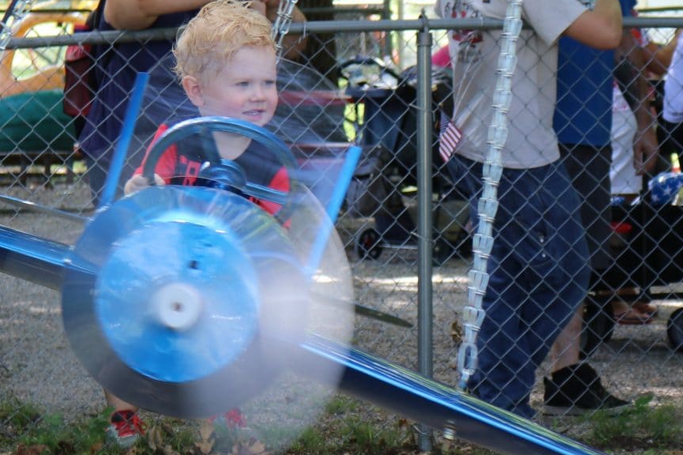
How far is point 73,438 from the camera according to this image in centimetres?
559

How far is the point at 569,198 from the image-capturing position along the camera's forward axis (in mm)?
5503

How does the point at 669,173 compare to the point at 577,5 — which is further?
the point at 669,173

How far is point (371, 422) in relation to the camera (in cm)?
605

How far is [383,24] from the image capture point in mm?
4729

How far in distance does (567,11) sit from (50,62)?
49.5ft

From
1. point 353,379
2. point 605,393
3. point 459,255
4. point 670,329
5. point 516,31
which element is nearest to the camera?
point 353,379

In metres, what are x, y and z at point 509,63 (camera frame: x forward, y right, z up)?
(4.08, 0.43, 0.42)

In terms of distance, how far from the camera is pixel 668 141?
24.8 feet

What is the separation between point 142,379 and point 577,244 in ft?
9.58

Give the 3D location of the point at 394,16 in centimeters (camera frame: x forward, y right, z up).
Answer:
(2170, 72, 287)

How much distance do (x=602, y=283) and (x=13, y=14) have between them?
11.8ft

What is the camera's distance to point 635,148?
7353 mm

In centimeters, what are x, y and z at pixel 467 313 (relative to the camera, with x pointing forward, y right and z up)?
(408, 32, -22)

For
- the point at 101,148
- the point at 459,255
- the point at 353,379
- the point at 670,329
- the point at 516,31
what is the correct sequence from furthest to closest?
the point at 459,255 → the point at 670,329 → the point at 101,148 → the point at 516,31 → the point at 353,379

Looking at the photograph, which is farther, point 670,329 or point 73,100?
point 670,329

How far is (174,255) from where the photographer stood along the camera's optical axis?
9.30 ft

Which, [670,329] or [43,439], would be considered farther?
[670,329]

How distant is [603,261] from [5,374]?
265 cm

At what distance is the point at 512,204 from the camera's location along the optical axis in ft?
18.2

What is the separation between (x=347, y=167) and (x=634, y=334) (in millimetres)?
4812

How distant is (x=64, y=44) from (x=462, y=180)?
1.54 metres

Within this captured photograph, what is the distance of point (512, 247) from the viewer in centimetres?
560
